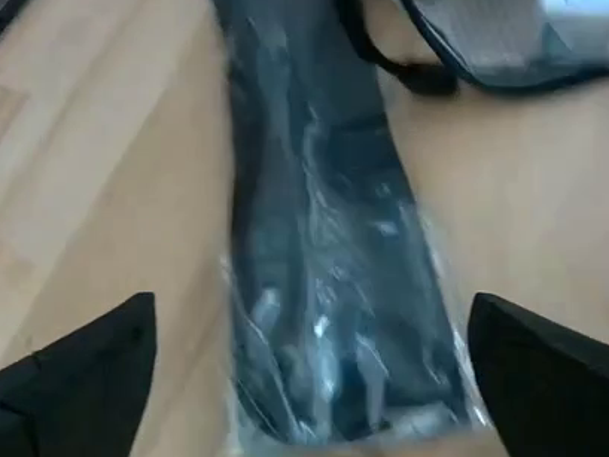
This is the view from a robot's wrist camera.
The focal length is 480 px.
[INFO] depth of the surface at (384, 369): 13cm
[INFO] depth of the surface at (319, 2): 18cm
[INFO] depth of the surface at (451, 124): 16cm
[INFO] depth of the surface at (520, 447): 9cm
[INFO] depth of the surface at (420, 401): 13cm
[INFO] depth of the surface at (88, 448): 7cm
